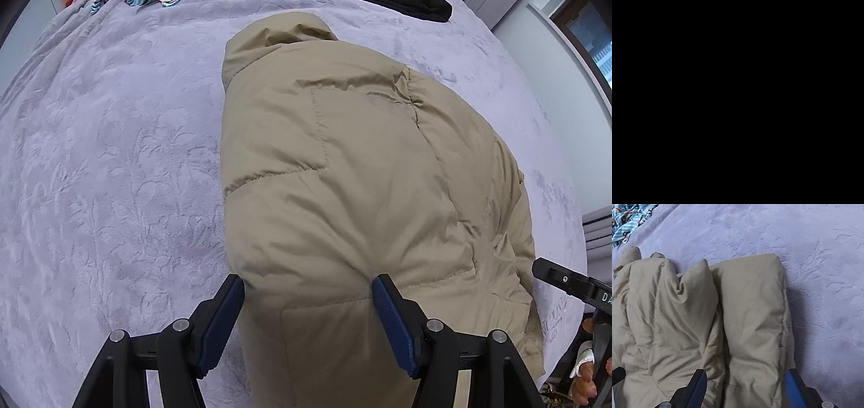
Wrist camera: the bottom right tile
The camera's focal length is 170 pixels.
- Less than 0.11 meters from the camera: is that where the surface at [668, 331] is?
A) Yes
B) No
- B
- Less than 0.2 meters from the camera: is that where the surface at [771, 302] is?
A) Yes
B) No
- A
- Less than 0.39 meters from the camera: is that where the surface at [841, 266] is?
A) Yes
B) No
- A
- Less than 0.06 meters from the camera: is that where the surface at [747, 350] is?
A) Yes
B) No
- B
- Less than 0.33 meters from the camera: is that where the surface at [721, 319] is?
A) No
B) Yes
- B
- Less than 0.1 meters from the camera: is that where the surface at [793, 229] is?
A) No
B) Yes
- A
